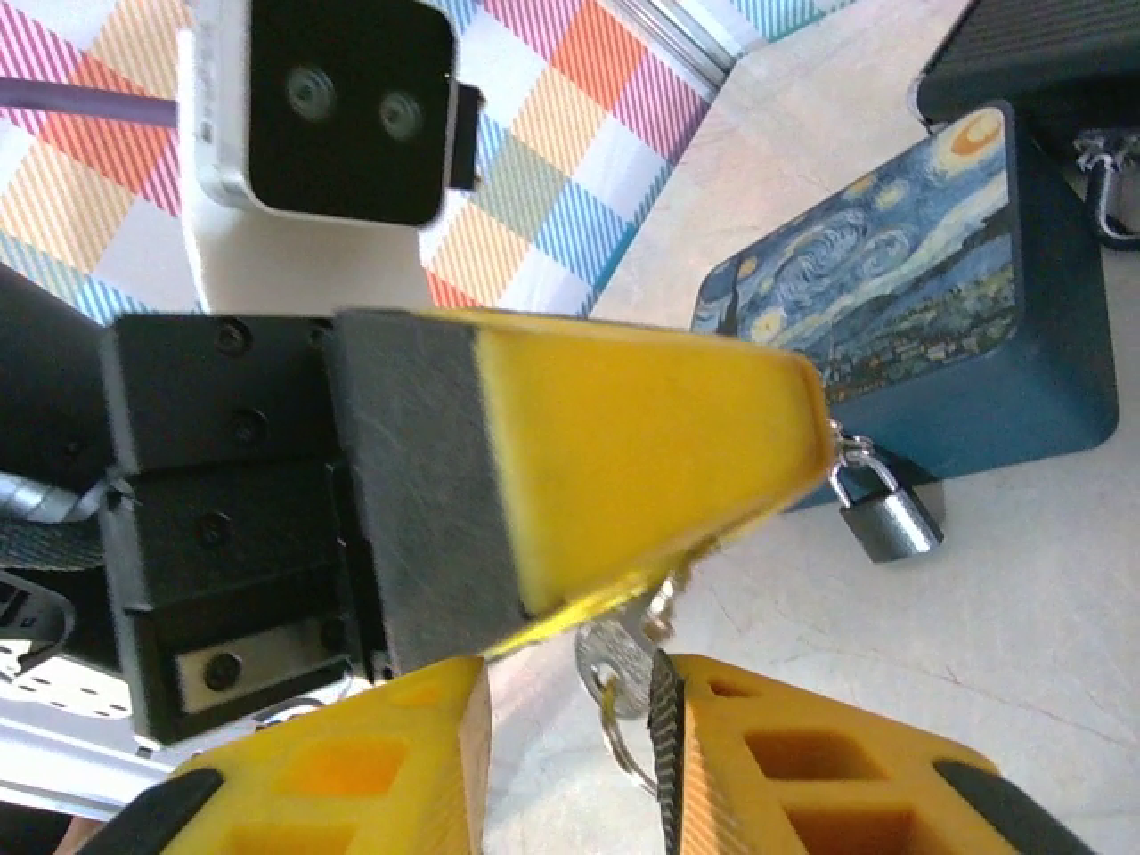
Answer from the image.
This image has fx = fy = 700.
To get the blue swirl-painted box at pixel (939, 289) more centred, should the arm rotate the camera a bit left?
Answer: no
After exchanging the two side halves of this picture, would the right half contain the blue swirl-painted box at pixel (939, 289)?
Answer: no
